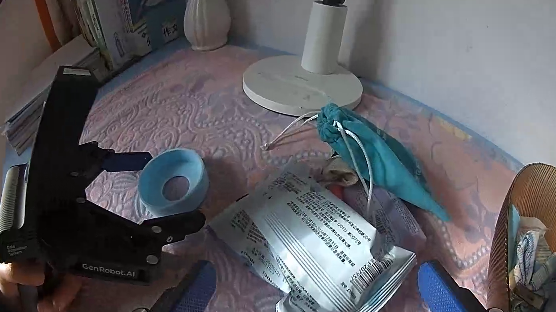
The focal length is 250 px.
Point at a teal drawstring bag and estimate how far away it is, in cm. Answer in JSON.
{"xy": [395, 170], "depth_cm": 16.4}
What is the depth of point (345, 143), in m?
0.162
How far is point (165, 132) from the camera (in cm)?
24.2
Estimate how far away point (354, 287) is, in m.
0.120
